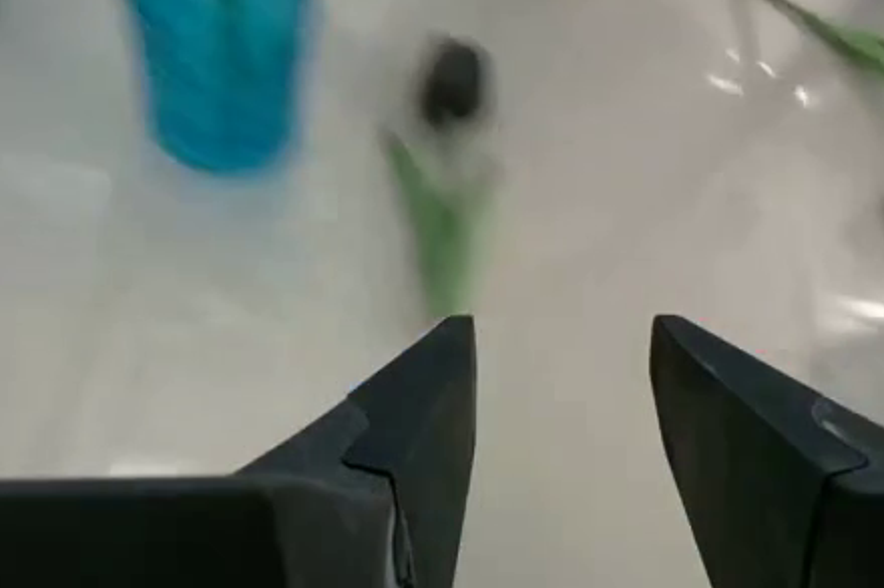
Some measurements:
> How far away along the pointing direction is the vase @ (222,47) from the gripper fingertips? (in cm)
13.4
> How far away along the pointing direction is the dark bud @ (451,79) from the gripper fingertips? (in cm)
22.3
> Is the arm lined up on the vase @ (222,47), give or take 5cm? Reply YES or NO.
NO
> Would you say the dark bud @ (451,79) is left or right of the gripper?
left
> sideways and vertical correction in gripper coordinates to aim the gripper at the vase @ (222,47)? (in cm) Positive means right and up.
[-10.8, 4.0]
